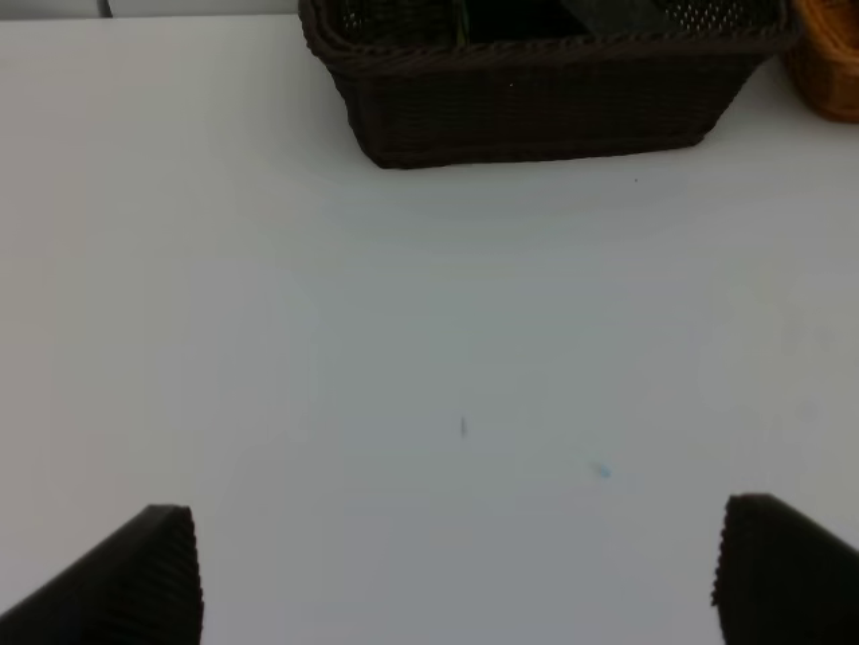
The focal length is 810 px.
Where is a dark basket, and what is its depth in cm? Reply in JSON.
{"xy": [431, 101], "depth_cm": 47.8}
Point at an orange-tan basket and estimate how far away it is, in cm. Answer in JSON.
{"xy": [822, 63], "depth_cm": 55.4}
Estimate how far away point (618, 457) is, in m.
0.43
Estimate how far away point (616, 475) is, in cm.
42.0
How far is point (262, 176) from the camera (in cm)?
52.8
